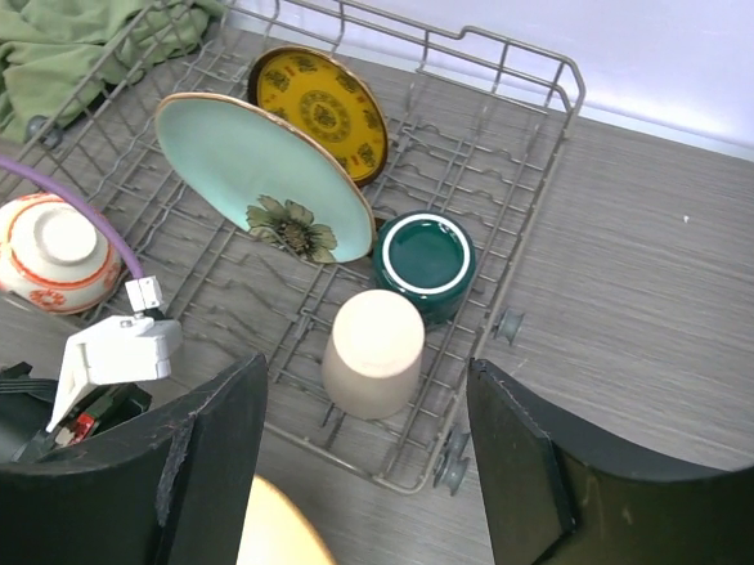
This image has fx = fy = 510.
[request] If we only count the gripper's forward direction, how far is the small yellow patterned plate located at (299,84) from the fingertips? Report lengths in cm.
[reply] About 37.4 centimeters.
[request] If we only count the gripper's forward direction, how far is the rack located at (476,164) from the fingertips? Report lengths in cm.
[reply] About 38.8 centimeters.
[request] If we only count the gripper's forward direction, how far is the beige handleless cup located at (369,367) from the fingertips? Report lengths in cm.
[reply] About 9.7 centimeters.
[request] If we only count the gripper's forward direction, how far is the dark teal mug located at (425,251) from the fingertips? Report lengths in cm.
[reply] About 21.3 centimeters.
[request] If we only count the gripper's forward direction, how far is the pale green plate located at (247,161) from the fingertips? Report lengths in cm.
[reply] About 27.7 centimeters.
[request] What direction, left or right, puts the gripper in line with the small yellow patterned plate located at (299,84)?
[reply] Left.
